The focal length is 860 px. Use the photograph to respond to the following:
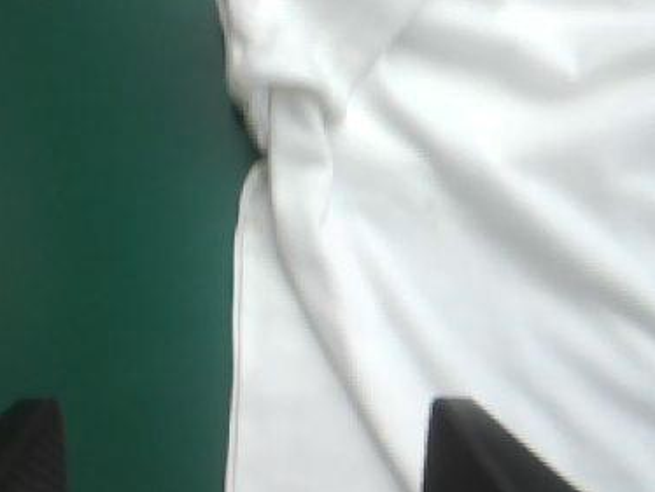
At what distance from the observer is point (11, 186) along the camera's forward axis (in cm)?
36.9

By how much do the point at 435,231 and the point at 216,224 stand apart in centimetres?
9.0

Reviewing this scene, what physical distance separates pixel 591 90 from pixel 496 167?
0.179ft

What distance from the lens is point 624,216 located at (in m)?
0.36

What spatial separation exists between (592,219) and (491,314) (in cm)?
5.9

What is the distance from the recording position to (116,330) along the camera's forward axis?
0.35 meters

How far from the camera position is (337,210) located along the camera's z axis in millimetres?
356

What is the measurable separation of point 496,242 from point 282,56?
124mm

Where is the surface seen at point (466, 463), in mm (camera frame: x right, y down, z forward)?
(16, 25, 101)

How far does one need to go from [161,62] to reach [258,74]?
0.05 m

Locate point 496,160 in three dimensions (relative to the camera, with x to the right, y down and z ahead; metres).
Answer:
(0.069, -0.036, 0.368)

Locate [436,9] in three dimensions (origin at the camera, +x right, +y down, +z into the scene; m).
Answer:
(0.048, -0.105, 0.391)

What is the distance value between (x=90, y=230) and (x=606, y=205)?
8.36 inches

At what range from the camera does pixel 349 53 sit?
384mm

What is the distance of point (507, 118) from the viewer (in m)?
0.38

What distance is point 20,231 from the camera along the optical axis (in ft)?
1.19

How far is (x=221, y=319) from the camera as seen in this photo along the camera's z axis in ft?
1.14

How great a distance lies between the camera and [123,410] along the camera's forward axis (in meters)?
0.34
